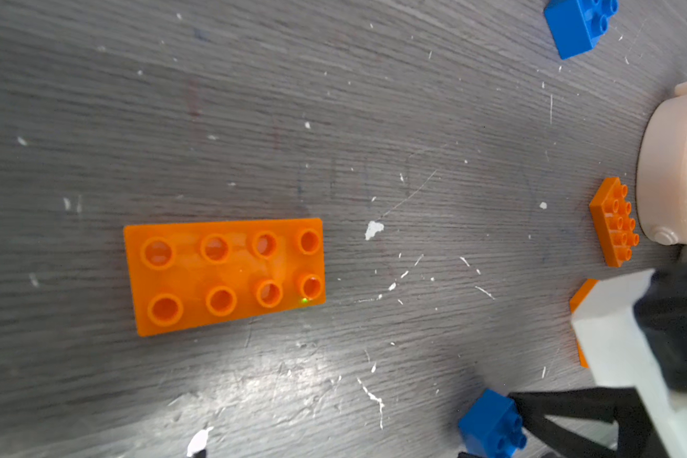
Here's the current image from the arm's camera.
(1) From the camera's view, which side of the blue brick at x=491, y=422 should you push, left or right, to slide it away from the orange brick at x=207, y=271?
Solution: left
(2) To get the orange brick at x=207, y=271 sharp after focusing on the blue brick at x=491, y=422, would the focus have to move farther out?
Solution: no
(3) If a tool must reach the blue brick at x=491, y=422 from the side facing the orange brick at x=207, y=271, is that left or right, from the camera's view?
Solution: left
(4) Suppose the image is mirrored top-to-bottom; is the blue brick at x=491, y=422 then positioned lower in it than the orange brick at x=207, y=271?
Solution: no
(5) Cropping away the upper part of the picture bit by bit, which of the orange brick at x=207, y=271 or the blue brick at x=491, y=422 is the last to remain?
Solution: the blue brick
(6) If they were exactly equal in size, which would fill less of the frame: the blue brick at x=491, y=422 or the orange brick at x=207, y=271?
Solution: the blue brick
